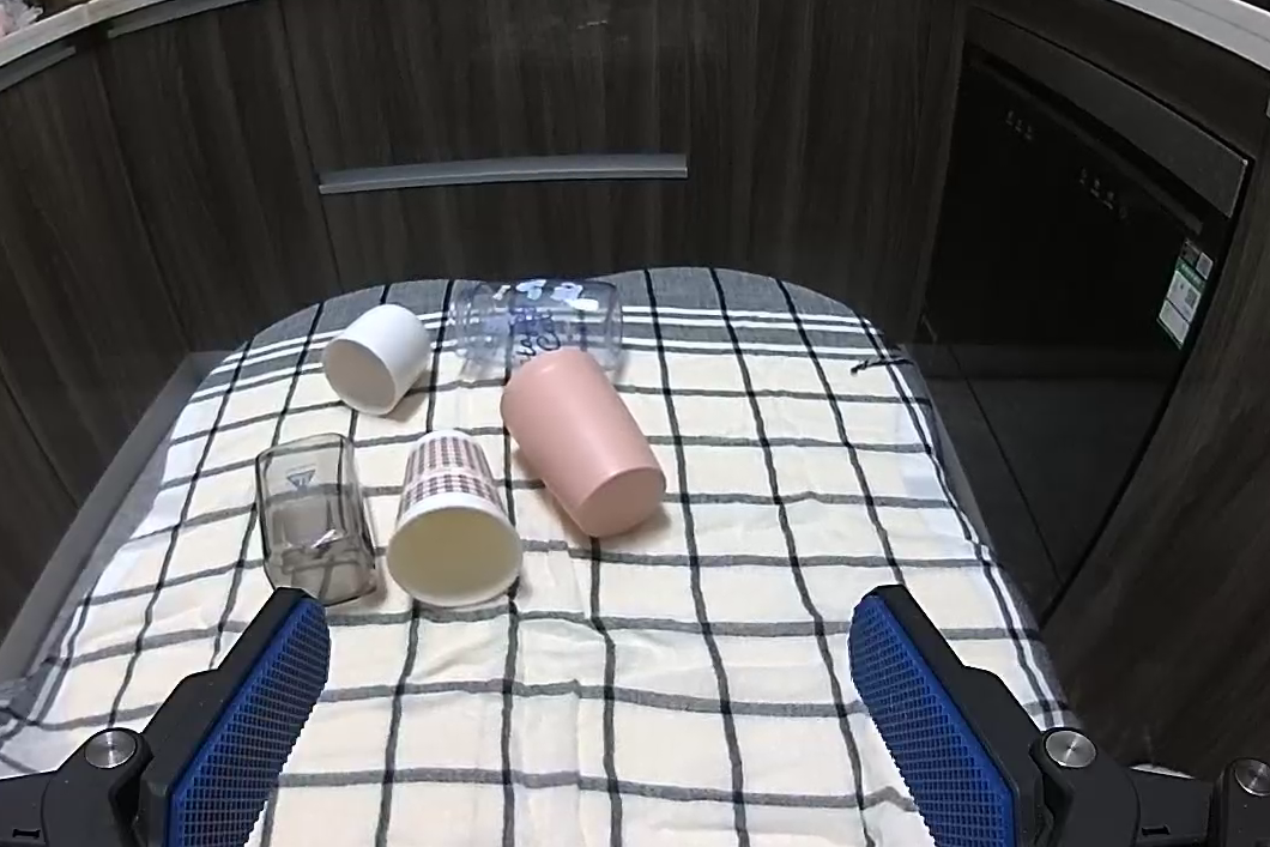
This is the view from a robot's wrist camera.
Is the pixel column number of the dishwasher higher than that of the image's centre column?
yes
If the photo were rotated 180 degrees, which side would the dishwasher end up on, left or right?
left
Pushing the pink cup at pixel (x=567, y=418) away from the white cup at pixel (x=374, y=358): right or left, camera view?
right
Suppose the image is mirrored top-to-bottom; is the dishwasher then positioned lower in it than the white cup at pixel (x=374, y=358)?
yes
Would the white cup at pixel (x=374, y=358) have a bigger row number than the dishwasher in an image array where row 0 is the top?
yes
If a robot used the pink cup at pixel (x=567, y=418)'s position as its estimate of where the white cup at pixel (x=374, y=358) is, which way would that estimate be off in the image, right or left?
right
